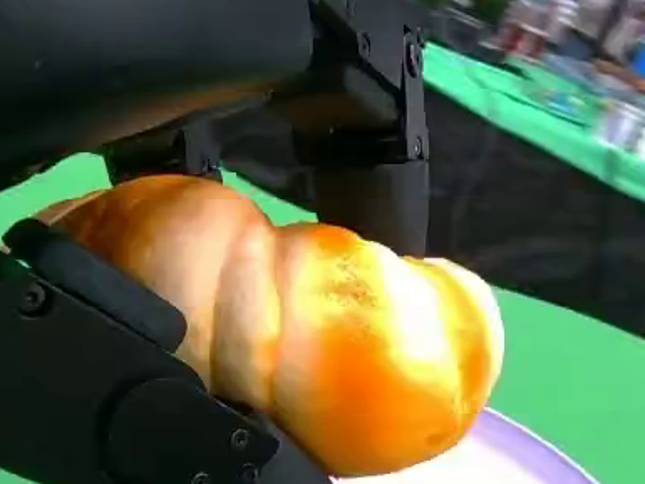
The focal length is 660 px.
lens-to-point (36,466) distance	8.1 cm
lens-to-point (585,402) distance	43.3 cm
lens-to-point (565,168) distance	96.6 cm
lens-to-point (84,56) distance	6.3 cm
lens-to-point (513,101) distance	100.0 cm
